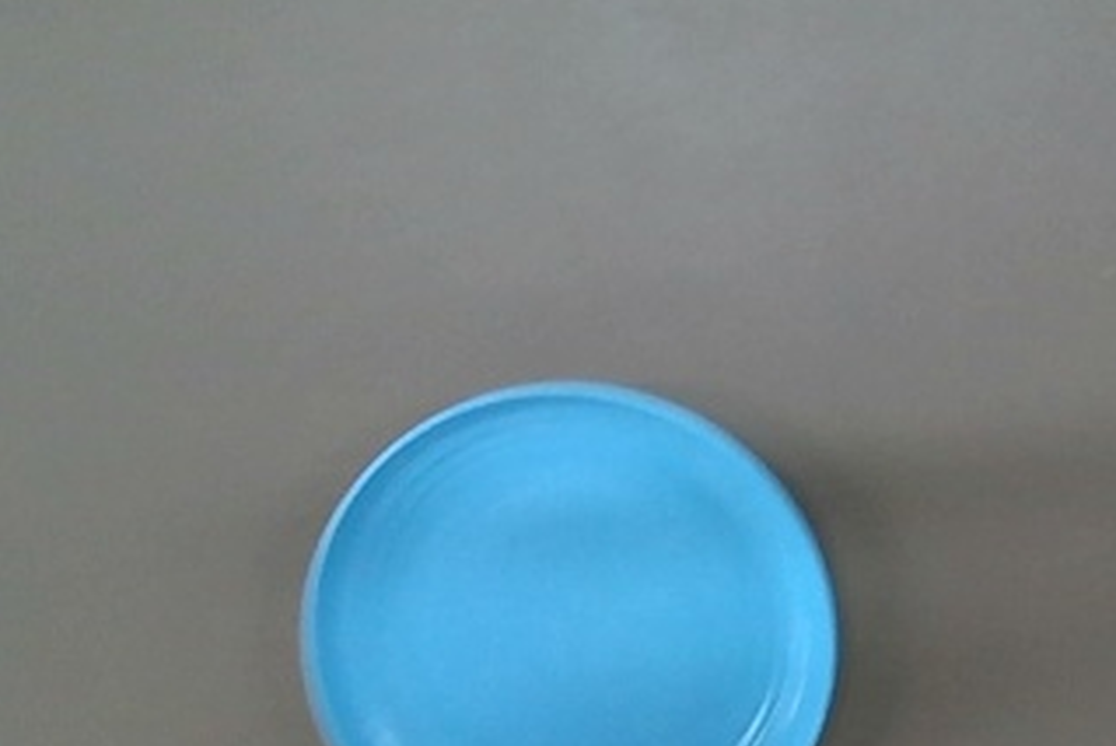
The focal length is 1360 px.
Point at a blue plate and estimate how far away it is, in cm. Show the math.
Position in the image: (571, 649)
Edges: (302, 640), (834, 640)
Apparent span = 834 - 302 = 532 px
True span ~ 19.8 cm
Distance = focal length * true span / apparent span = 1360 * 19.8 / 532 = 50.6 cm
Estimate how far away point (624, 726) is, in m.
0.53
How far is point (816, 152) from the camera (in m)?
0.49
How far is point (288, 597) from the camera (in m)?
0.53
